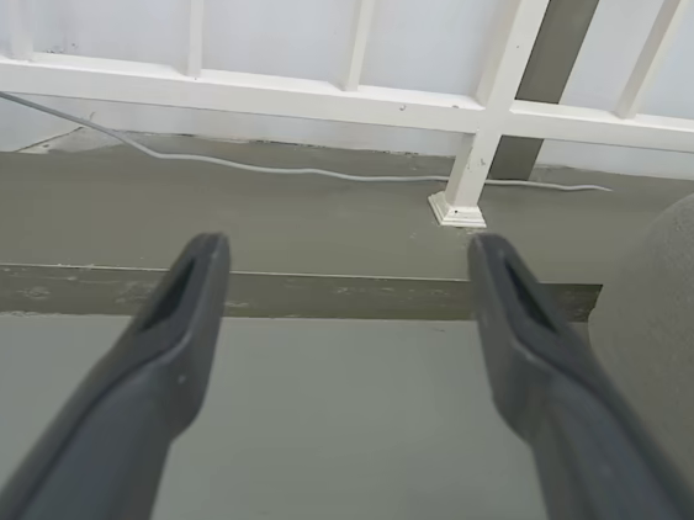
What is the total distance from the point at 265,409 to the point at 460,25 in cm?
66.5

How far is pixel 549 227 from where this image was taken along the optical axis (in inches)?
36.16

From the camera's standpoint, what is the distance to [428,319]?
80.8cm

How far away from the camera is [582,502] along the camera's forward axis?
6.9 centimetres

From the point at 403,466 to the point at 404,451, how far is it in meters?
0.018

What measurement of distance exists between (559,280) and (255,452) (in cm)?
44.6

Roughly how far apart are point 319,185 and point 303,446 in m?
0.400

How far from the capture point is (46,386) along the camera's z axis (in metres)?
0.625

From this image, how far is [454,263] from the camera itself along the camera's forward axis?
0.801 meters

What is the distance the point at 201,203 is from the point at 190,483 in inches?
14.58

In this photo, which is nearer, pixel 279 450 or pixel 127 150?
pixel 279 450

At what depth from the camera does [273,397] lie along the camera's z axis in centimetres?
67.1

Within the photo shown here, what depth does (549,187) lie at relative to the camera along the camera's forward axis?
3.335 ft

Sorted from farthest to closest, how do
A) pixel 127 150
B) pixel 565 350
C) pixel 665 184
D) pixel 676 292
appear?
1. pixel 665 184
2. pixel 127 150
3. pixel 676 292
4. pixel 565 350

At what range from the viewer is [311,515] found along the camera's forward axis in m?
0.575

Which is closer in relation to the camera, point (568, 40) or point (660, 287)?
point (660, 287)

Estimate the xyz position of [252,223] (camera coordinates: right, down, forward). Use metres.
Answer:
(-0.125, -0.048, 0.791)

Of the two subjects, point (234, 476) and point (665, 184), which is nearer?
point (234, 476)

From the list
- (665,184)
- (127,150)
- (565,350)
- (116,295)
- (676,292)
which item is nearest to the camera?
(565,350)

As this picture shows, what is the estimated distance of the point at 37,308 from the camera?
2.266 ft

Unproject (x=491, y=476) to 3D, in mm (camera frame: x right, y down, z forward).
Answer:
(148, 223, 646)

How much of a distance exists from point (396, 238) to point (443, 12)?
1.258ft

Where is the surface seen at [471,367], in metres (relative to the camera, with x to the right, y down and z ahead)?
(0.151, 0.131, 0.757)
